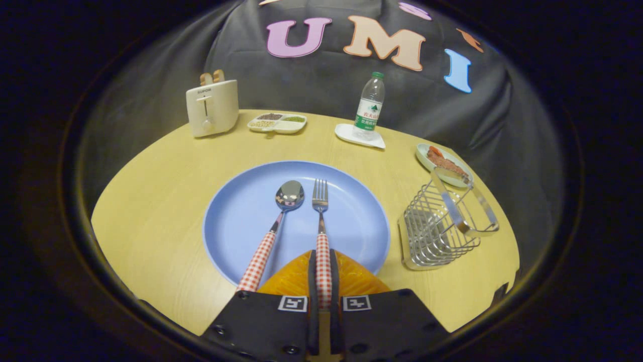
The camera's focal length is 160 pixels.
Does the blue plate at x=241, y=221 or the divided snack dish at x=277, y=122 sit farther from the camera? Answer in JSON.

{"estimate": "divided snack dish"}

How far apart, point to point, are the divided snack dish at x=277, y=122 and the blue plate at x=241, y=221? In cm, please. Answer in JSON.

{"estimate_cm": 35.4}

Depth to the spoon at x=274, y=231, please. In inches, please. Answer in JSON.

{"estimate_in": 6.4}

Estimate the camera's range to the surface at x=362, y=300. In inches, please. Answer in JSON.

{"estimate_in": 2.4}

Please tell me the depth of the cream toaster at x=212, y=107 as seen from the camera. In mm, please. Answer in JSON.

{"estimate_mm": 290}

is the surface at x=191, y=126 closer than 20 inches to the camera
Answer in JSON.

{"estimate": true}

